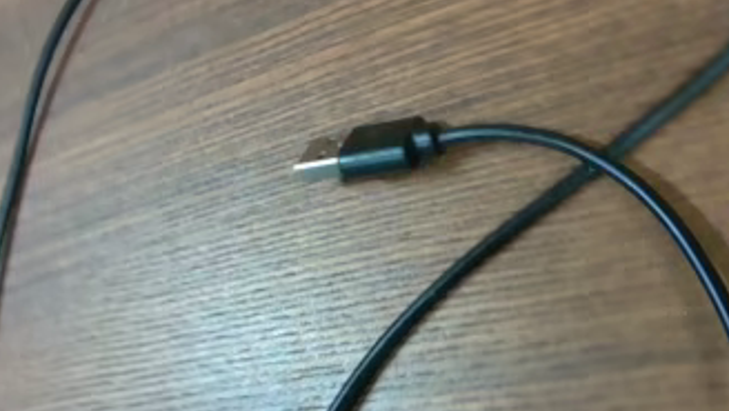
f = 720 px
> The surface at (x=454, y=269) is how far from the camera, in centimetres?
15.2
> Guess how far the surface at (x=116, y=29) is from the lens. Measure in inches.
9.3
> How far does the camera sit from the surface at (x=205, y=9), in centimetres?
21.7
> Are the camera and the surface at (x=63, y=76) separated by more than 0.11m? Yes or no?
yes
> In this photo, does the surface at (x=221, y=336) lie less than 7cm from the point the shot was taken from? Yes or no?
no
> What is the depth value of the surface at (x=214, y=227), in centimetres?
19.4
